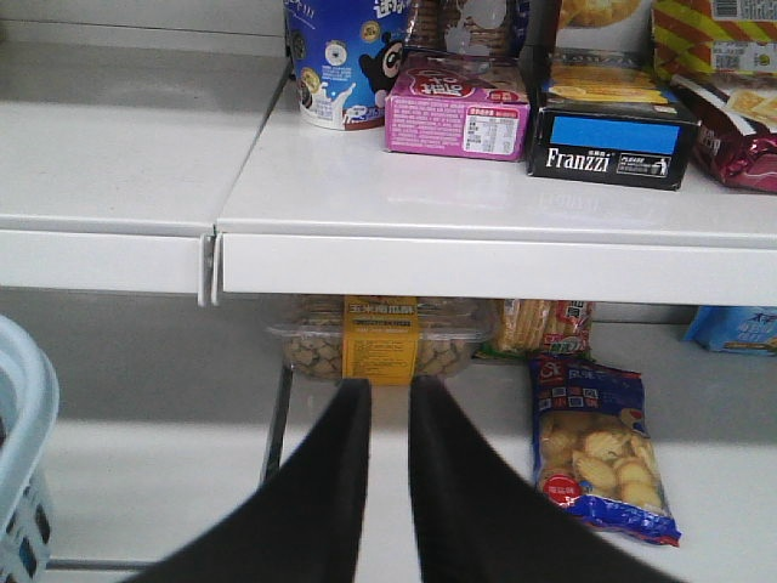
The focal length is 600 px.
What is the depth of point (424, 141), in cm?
37.7
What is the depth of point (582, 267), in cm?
29.2
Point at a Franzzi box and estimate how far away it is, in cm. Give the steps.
Pixel: (606, 129)
Edge pixels: (538, 109), (698, 127)
Span in pixels = sqrt((698 - 538)^2 + (127 - 109)^2) = 161 px
Real span ≈ 8.3 cm
Distance = focal length * real span / span in pixels = 600 * 8.3 / 161 = 30.9 cm
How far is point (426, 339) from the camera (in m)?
0.587
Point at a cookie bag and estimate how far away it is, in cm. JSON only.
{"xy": [601, 443], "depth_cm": 54.6}
